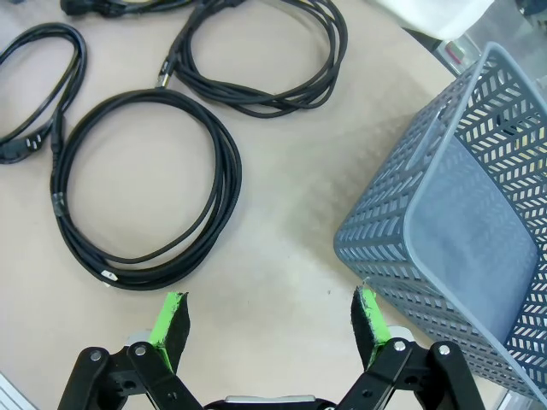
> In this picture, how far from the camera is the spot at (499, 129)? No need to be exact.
About 254 mm.
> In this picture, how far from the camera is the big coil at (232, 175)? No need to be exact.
About 246 mm.
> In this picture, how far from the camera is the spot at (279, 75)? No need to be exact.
About 279 mm.
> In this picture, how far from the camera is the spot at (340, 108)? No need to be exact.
About 287 mm.
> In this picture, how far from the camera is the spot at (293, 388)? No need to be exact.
About 242 mm.
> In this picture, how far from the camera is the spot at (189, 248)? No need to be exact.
About 236 mm.
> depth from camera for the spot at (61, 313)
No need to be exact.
Approximately 213 mm.
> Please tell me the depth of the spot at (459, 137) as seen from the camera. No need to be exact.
Somewhere near 304 mm.
